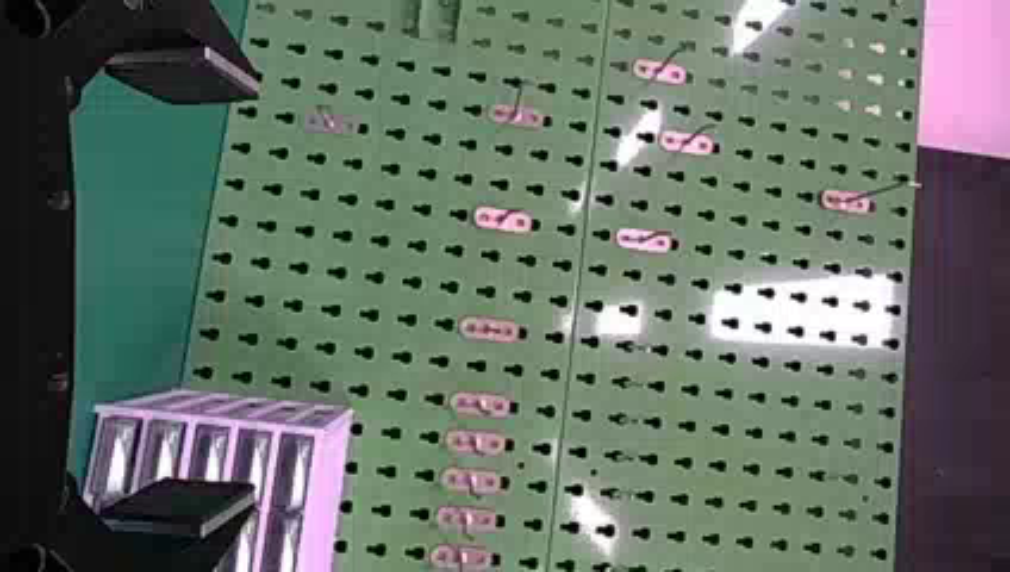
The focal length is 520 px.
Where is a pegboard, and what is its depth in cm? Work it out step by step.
Pixel: (691, 363)
Opposite edges: (201, 285), (906, 285)
Span in pixels = 906 - 201 = 705 px
Real span: about 99.2 cm
Depth = focal length * real span / span in pixels = 520 * 99.2 / 705 = 73.2 cm
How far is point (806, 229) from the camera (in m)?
0.76
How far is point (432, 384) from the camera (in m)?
0.68
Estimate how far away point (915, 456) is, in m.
0.80
